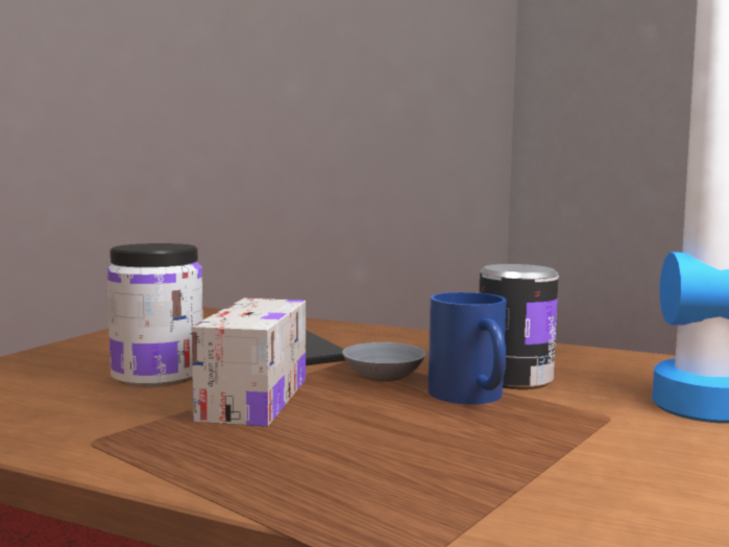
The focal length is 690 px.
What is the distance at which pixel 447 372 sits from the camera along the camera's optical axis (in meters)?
0.603

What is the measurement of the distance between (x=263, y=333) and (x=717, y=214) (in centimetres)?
37.6

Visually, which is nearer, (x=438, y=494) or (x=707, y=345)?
(x=438, y=494)

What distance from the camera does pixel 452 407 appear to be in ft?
1.942

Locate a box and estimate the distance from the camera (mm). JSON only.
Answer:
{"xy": [248, 361], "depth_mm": 537}

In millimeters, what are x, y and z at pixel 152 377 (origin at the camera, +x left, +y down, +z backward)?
(193, 95, -634)

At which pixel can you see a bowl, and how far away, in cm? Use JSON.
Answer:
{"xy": [384, 355], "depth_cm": 71.4}

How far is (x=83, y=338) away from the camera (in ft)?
2.714

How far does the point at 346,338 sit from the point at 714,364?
41.4 cm

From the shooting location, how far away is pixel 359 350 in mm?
708

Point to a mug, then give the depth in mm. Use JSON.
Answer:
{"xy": [466, 348], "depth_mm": 594}

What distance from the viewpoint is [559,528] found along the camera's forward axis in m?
0.390

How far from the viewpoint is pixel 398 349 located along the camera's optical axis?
2.342 feet

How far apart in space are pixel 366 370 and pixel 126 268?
23.7 cm

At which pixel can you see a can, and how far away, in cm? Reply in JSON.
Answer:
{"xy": [526, 320], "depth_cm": 63.3}

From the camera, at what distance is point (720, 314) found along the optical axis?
561 mm

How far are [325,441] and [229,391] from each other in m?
0.087

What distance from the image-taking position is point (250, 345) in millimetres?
535

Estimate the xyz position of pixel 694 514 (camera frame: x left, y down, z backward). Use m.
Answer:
(-0.195, 0.142, -0.409)

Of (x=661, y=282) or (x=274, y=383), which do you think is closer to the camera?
(x=274, y=383)

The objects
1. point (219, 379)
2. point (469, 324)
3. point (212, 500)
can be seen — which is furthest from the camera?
point (469, 324)
